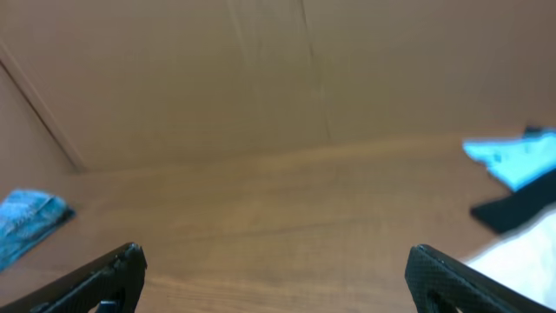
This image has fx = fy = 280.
| the black cloth near (508, 212) sideways distance from gripper | 279 millimetres to the right |
| end effector to the black cloth near (508, 212) axial | 207 millimetres |
